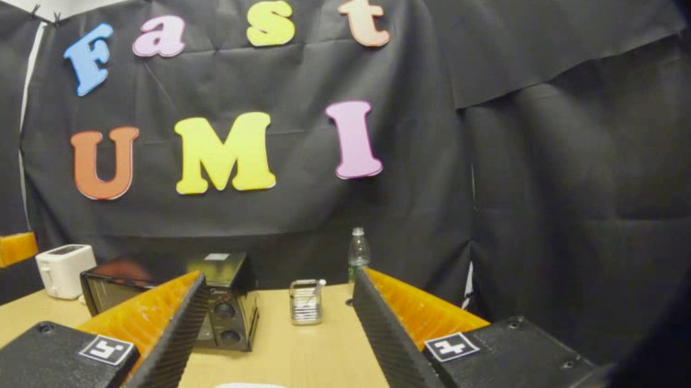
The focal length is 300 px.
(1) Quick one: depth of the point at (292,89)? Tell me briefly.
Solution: Around 102.5 cm.
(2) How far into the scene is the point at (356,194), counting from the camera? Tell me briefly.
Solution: The point at (356,194) sits about 104.5 cm away.
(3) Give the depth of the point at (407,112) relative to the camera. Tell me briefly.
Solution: 107.5 cm or so.
